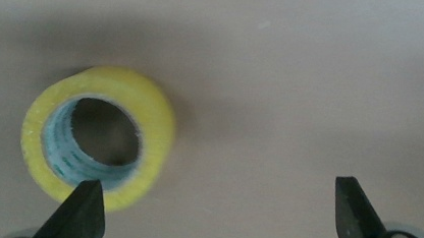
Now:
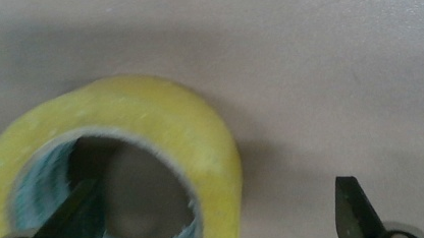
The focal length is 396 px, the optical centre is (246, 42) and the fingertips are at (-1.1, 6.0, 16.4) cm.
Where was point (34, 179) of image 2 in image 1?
[55, 121]
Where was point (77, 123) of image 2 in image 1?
[81, 91]
